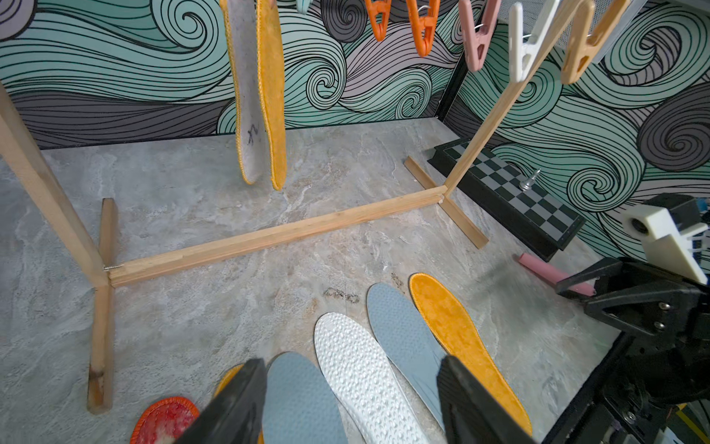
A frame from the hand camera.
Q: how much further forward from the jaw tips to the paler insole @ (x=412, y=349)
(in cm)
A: 17.9
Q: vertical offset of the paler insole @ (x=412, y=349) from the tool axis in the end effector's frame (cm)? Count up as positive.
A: -21.8
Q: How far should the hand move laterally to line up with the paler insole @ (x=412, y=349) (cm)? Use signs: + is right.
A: +8.9
